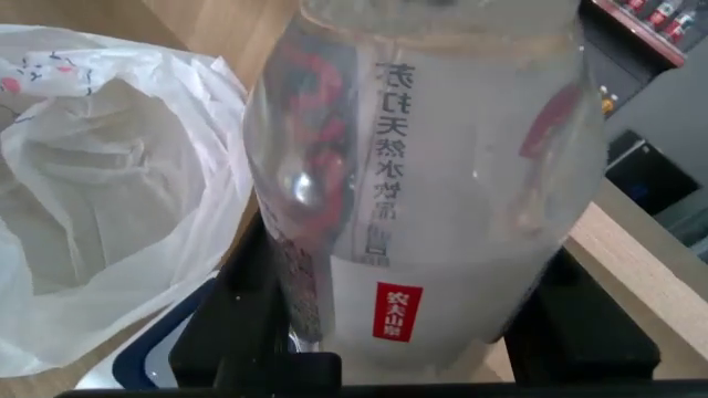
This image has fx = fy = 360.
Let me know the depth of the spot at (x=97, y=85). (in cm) about 29.8 cm
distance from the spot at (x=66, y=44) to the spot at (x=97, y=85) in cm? about 3.4 cm
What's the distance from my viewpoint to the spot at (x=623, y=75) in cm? about 149.8 cm
